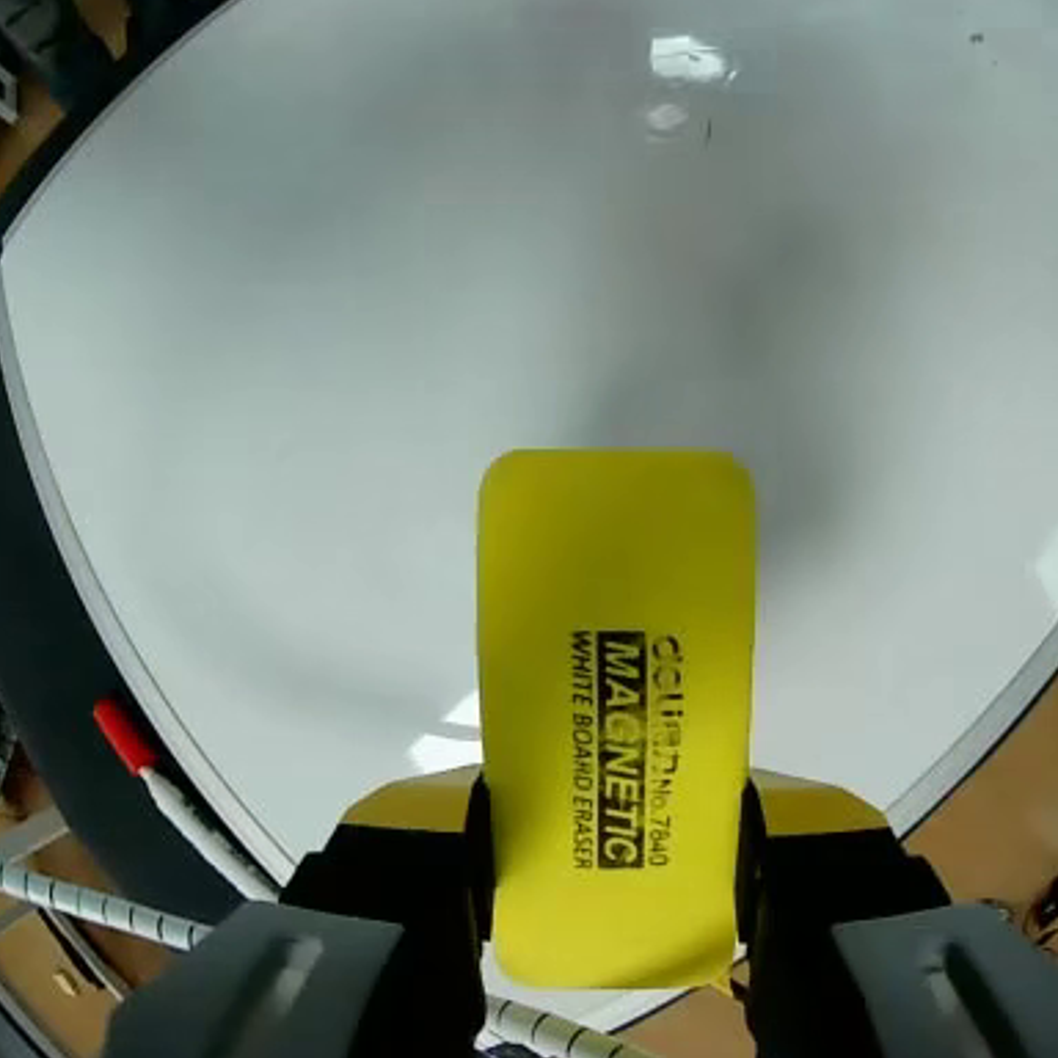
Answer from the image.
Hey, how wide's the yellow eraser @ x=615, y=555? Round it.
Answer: Approximately 4 cm.
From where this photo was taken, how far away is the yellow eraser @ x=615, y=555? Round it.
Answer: 9 cm or so.
